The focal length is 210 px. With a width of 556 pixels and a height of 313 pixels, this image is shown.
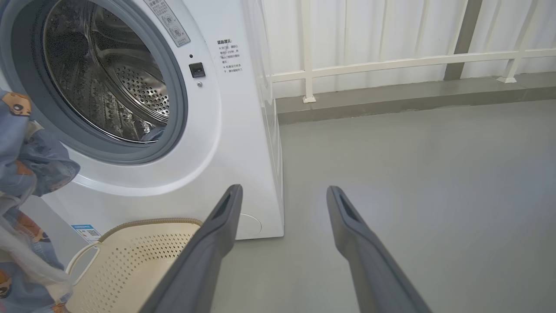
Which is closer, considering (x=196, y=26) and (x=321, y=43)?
(x=196, y=26)

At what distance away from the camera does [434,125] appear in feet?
2.77

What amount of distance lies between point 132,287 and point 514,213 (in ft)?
3.06

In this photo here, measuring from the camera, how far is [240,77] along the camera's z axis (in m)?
0.32

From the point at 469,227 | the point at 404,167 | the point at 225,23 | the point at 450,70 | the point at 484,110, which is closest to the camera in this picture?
the point at 225,23

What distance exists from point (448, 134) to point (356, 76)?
496 millimetres

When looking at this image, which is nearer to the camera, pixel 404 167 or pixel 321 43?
pixel 404 167

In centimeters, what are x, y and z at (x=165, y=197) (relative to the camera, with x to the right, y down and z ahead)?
(-24.2, 9.0, 45.5)

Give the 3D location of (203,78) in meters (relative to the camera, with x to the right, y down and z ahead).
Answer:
(-0.117, -0.122, 0.333)

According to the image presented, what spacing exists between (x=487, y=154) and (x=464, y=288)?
497 mm

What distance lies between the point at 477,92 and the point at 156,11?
122.2 cm

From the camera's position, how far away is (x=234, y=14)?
0.27 meters

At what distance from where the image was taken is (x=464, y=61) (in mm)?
971

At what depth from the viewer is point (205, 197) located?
1.483 ft

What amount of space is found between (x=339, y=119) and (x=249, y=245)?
71.6 cm

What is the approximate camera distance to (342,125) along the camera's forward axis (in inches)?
38.01

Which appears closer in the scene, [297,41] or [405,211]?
[405,211]

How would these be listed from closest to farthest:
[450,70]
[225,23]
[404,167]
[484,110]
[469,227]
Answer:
[225,23]
[469,227]
[404,167]
[484,110]
[450,70]

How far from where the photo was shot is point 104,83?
2.037 feet

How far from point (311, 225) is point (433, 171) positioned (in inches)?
16.48

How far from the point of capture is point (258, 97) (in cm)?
33.7

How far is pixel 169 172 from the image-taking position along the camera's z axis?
1.433 ft

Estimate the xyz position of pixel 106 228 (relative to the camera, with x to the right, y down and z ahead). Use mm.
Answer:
(-428, 183, 517)
